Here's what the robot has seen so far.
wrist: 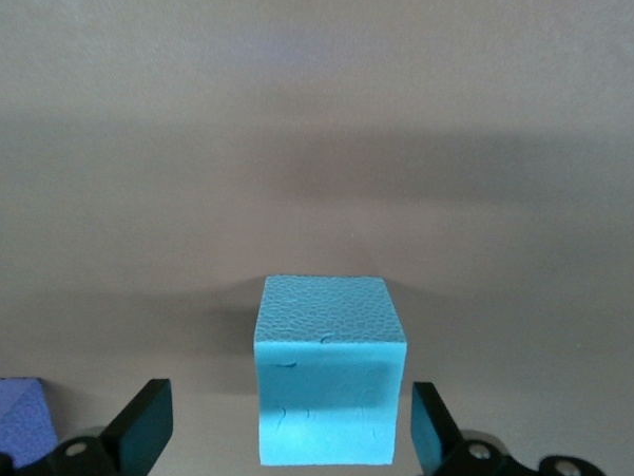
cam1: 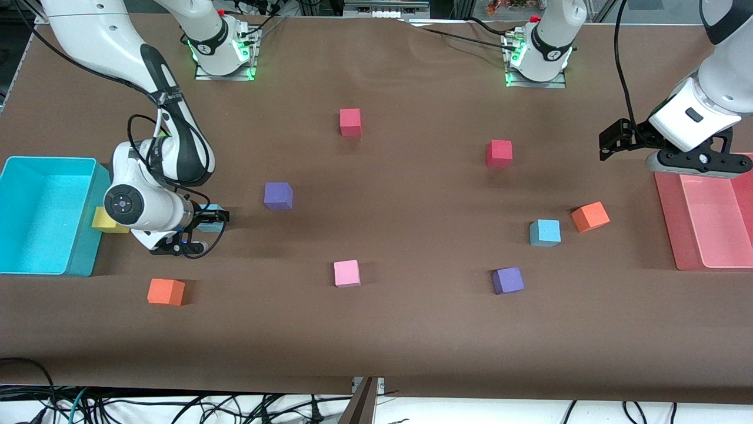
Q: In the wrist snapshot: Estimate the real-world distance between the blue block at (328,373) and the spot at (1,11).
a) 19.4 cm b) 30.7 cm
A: a
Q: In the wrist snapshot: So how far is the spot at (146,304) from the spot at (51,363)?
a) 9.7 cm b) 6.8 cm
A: b
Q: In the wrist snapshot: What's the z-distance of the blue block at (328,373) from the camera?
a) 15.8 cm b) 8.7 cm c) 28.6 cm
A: a
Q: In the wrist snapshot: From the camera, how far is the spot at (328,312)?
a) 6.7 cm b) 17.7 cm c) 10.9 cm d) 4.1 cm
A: b
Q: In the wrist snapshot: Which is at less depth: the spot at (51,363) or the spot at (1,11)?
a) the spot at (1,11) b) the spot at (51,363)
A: a
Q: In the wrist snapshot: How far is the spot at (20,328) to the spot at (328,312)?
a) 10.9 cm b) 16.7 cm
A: b
